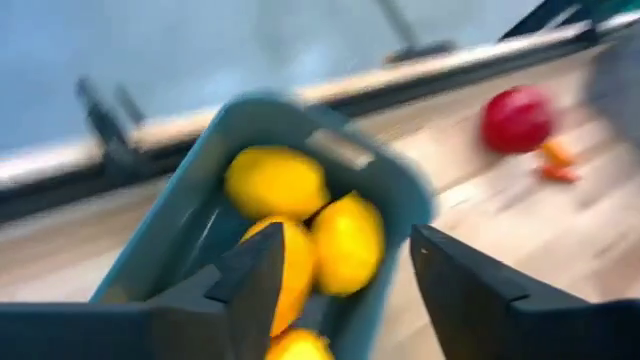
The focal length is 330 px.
[request] Which way across the photo must the lemon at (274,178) be dragged so that it reaches the red fruit at (518,114)? Pick right or left.
(A) left
(B) right
[reply] (B) right
[request] What depth direction, closer to the camera or farther from it, takes the red fruit at (518,114) to the lemon?
(A) closer
(B) farther
[reply] (A) closer
[request] In screen terms, is the red fruit at (518,114) up or down from the lemon?
(A) up
(B) down
[reply] (A) up
